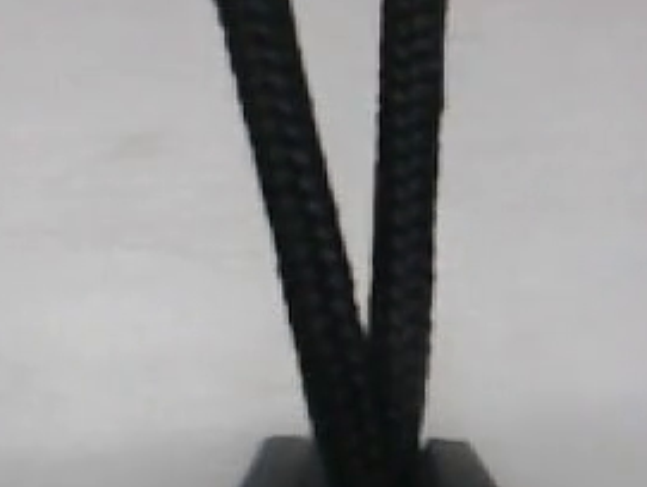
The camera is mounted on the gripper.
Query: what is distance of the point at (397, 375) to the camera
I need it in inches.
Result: The camera is 5 inches from the point at (397, 375).
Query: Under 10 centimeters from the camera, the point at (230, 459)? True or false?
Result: False
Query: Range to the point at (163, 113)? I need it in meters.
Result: That's 0.20 meters.
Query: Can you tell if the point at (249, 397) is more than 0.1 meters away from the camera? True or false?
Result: True
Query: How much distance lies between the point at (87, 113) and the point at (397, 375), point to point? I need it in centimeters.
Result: I'd say 10 centimeters.
